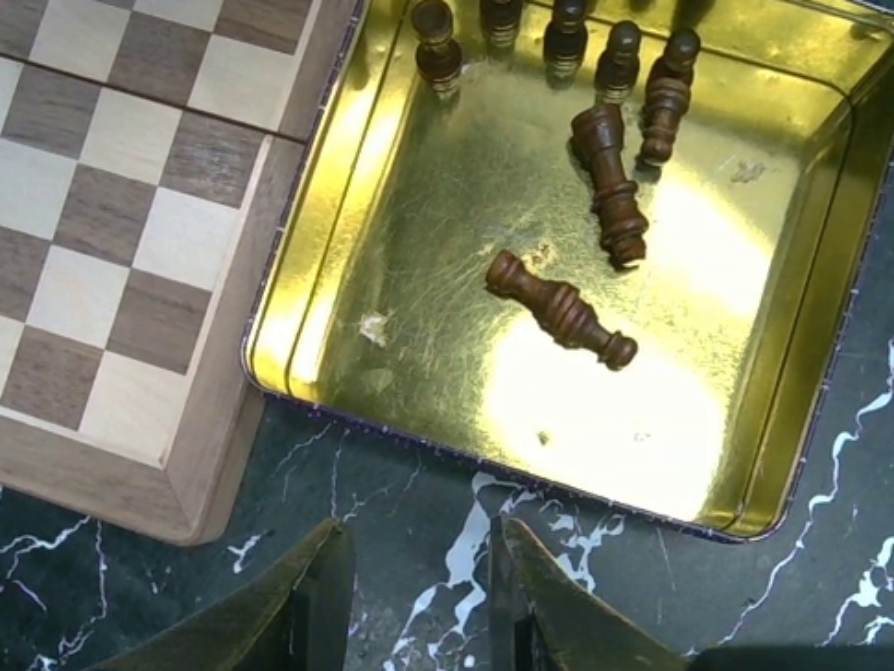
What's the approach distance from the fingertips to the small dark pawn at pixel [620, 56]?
7.5 inches.
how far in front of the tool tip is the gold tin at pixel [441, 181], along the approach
Roughly 7.0 inches ahead of the tips.
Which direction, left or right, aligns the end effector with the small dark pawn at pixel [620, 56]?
That's right.
